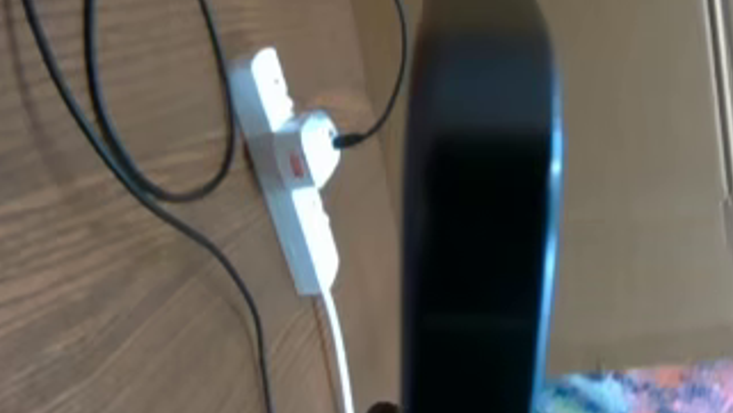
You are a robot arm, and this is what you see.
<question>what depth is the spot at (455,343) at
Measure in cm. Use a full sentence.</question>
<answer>The spot at (455,343) is at a depth of 5.5 centimetres.</answer>
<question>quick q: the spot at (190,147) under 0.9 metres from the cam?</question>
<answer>yes</answer>
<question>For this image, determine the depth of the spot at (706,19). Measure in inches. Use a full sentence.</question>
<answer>The z-distance from the camera to the spot at (706,19) is 33.2 inches.</answer>
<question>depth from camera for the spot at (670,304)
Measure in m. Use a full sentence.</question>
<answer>From the viewpoint of this photo, the spot at (670,304) is 0.940 metres away.</answer>
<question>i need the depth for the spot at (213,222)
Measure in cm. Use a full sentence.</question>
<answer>The spot at (213,222) appears at a camera distance of 51.2 centimetres.</answer>
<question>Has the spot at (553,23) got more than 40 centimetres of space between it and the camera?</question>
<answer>yes</answer>
